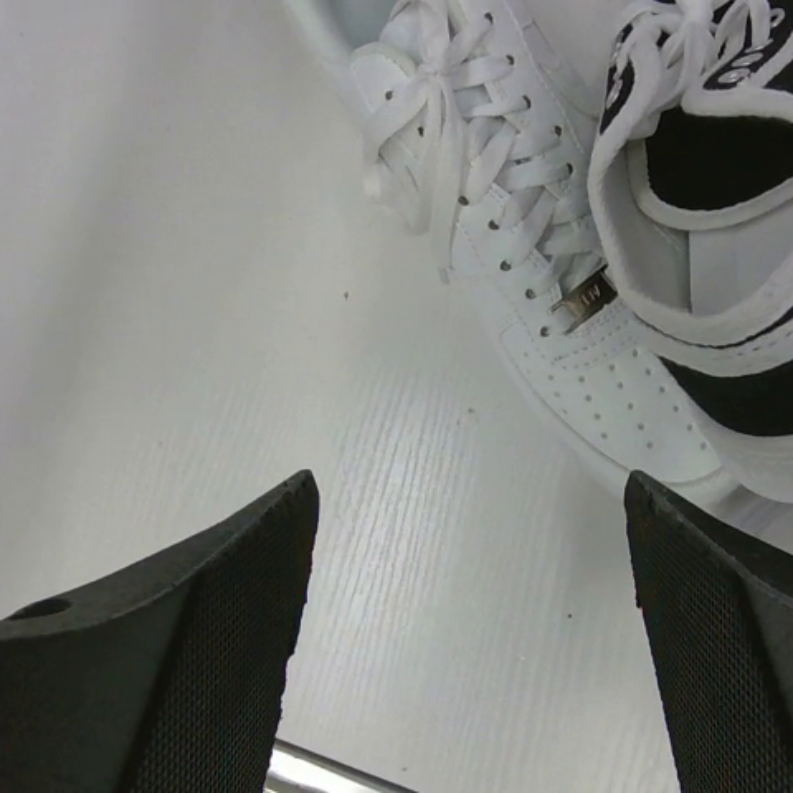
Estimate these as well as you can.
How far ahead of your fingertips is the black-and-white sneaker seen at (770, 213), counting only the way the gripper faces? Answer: Approx. 8.8 centimeters.
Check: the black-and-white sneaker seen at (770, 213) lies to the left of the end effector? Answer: no
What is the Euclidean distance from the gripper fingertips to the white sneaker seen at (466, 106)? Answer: Around 12.6 centimeters to the white sneaker seen at (466, 106).
